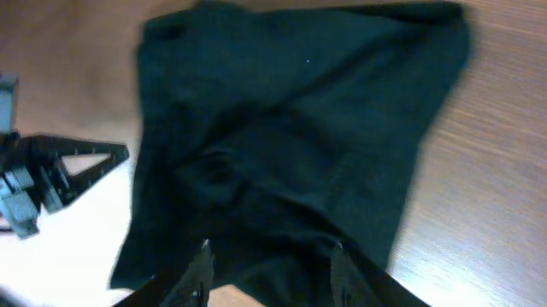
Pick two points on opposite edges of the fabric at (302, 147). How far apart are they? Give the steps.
True size ~ 27.7 cm
Edge pixels: (143, 129), (415, 160)
Apparent size = sqrt((415 - 143)**2 + (160 - 129)**2) = 274 px
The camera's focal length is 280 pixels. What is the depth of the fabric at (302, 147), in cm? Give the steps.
Distance from the camera = focal length * true size / apparent size = 280 * 27.7 / 274 = 28.3 cm
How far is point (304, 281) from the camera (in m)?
0.24
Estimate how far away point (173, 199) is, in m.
0.27
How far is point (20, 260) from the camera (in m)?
0.45
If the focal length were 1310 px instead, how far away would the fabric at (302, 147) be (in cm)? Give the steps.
Distance from the camera = focal length * true size / apparent size = 1310 * 27.7 / 274 = 132.4 cm
